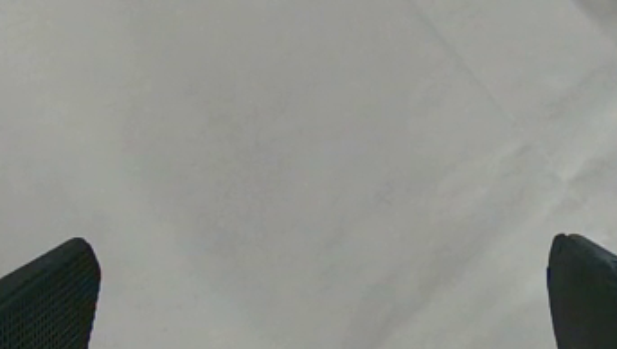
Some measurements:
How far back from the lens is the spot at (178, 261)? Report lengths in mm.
359 millimeters
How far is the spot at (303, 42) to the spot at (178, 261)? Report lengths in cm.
12.6 centimeters
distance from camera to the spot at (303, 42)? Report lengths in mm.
395 millimeters
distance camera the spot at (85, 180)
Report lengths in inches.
14.2 inches
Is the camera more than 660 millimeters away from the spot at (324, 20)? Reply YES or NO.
NO
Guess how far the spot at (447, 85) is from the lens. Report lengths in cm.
40.1 centimeters
